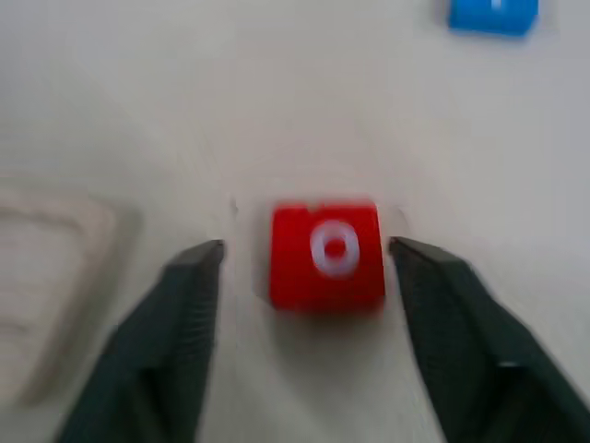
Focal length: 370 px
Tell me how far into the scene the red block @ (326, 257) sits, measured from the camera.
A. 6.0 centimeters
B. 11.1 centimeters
B. 11.1 centimeters
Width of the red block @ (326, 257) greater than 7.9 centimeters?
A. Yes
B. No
B. No
